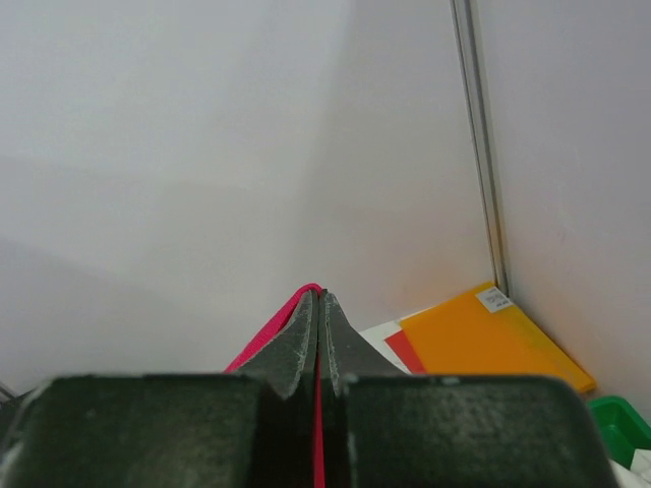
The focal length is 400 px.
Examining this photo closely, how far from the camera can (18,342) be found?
881mm

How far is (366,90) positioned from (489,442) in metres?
0.70

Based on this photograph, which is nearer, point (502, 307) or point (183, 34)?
point (183, 34)

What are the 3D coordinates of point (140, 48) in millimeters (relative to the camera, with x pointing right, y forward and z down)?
(-284, 612, -306)

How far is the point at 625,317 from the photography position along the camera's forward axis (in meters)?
0.52

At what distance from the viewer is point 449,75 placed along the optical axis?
0.68 meters

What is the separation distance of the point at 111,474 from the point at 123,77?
0.73 metres

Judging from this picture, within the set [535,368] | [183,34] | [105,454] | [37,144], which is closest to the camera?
[105,454]

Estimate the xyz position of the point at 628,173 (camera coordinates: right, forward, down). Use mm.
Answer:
(331, 428, -78)

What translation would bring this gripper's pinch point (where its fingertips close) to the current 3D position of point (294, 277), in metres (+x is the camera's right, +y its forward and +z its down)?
(-0.061, 0.714, 0.048)

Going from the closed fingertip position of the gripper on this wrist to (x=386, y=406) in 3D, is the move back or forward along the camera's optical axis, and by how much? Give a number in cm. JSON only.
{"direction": "back", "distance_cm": 11.7}

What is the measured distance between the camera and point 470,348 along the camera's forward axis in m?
0.81

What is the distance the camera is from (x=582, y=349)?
66.5 centimetres

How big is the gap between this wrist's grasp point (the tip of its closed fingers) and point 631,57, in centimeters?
42.1

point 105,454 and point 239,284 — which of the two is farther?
point 239,284

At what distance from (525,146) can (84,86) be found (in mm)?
704

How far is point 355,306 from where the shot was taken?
924mm

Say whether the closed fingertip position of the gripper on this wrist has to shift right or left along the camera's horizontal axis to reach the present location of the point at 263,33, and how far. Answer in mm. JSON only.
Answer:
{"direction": "left", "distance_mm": 91}

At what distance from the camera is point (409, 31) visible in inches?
24.94

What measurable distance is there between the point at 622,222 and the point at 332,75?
46.5 cm

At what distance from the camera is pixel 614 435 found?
600mm

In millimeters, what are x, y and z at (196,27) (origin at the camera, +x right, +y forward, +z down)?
(-195, 604, -333)

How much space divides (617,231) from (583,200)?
0.06 metres

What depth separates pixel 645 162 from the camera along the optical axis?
40.0cm

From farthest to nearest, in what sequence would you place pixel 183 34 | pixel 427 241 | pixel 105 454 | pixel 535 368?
pixel 427 241
pixel 535 368
pixel 183 34
pixel 105 454

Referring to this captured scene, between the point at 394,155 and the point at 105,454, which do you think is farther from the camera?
the point at 394,155

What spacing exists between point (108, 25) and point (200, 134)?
0.20 metres
